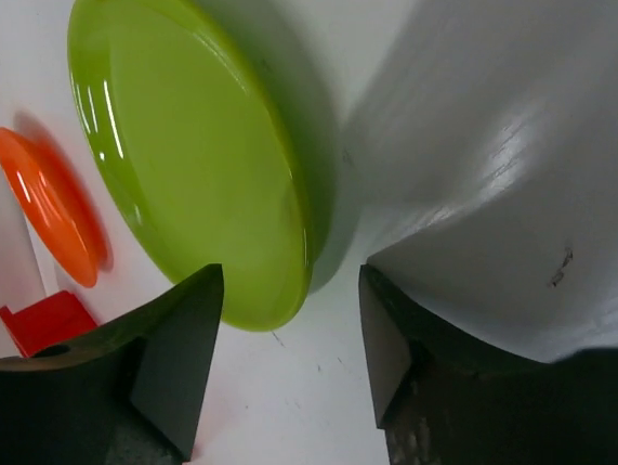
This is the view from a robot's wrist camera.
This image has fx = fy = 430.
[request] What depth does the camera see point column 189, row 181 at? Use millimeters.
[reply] 191
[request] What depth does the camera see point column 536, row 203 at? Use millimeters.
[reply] 98
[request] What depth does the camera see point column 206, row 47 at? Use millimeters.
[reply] 136
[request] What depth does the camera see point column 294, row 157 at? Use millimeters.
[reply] 131
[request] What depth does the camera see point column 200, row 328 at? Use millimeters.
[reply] 120
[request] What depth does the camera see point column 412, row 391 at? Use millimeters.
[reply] 79
